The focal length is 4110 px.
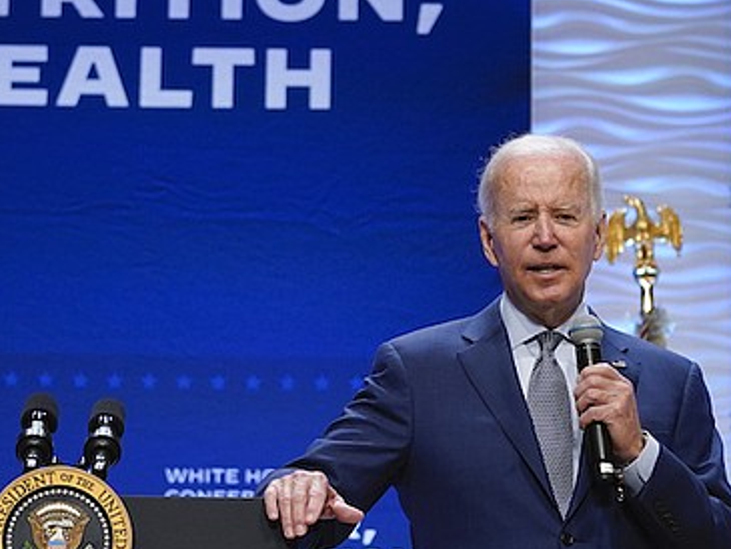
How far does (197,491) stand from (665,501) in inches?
186

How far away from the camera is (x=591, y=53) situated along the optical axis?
33.5 feet

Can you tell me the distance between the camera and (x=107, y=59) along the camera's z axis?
33.4ft

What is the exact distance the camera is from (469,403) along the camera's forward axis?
5287mm

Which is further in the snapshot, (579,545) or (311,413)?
(311,413)

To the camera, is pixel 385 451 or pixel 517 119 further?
pixel 517 119

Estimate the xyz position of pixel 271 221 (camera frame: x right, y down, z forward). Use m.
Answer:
(-0.23, -0.13, 10.06)

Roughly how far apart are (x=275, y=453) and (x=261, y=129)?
33.3 inches

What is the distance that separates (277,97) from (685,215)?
105cm

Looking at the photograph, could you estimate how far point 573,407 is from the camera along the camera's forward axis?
5254mm

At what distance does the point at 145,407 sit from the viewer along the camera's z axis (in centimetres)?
985

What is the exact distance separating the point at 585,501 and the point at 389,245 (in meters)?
4.94

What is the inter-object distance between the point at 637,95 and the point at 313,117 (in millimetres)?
806

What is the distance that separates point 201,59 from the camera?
10.2 metres

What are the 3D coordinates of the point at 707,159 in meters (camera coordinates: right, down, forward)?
(0.84, -0.28, 10.09)

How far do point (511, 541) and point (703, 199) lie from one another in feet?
16.6

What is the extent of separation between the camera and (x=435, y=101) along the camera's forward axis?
10146mm

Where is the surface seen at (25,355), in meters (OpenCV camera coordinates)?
(-0.82, 0.20, 9.88)

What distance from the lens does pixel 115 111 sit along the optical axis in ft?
33.2

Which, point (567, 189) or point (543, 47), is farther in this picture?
point (543, 47)

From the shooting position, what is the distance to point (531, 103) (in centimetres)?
1016
